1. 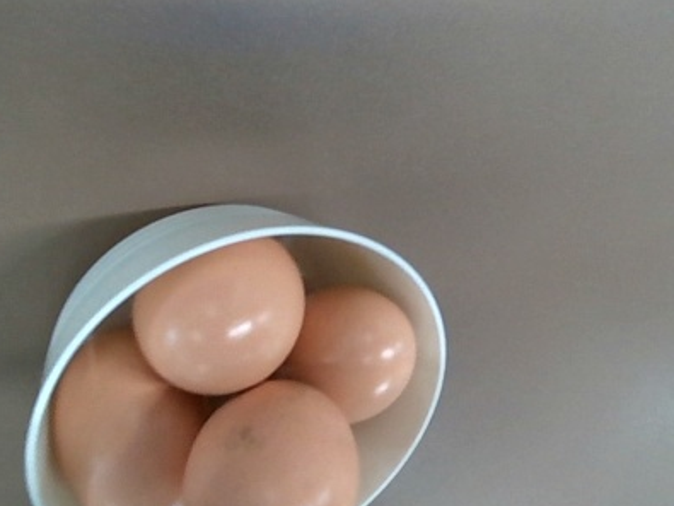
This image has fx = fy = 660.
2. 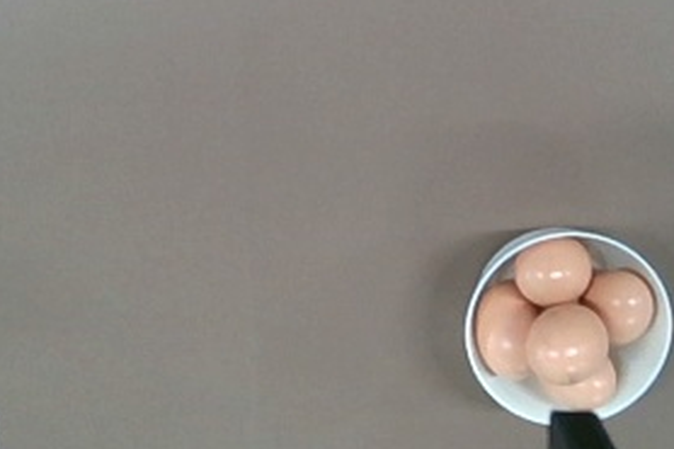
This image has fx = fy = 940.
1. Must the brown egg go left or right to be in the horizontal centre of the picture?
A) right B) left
B
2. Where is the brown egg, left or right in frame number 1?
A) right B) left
B
